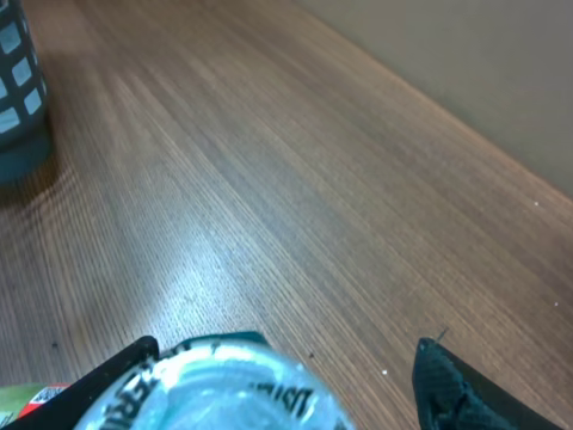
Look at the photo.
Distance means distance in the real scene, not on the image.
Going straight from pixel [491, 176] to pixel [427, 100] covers 118 millimetres.
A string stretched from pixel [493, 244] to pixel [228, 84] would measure 292 millimetres.
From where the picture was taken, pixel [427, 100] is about 411 millimetres away.
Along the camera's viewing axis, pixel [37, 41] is 436 millimetres out.
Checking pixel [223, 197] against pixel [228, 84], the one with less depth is pixel [223, 197].
